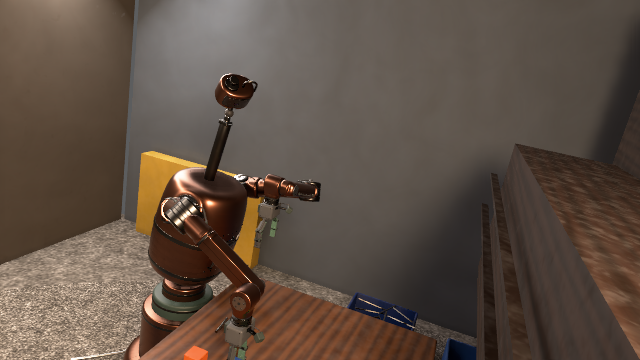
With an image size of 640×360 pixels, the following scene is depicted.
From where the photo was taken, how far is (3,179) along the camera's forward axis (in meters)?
3.014

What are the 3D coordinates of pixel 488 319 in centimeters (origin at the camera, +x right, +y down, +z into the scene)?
(43.1, 35.7, 115.5)

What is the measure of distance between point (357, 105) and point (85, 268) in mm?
2315

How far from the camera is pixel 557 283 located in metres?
0.853

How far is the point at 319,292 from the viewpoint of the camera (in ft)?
11.724

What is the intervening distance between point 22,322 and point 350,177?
7.475 feet

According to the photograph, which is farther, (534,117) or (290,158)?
(290,158)

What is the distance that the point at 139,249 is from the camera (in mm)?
3718

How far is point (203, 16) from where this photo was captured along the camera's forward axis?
354.7cm

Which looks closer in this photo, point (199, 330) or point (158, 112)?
point (199, 330)

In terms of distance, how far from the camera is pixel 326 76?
331.9 cm

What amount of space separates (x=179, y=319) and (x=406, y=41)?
2.248m

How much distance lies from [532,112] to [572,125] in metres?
0.250

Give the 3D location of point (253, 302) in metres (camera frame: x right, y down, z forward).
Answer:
(-0.205, 0.378, 1.393)

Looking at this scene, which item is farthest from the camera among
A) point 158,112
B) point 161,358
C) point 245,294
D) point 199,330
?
point 158,112

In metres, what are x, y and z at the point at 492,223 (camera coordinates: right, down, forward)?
(0.849, 0.214, 2.224)

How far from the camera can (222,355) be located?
1631mm

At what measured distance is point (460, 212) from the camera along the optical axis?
10.488 ft

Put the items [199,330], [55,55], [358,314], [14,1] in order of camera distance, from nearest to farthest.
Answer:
[199,330]
[358,314]
[14,1]
[55,55]

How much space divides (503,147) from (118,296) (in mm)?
2772

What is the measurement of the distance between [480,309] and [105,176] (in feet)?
10.780

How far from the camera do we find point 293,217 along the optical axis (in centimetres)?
364.0

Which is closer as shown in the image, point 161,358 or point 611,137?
point 161,358
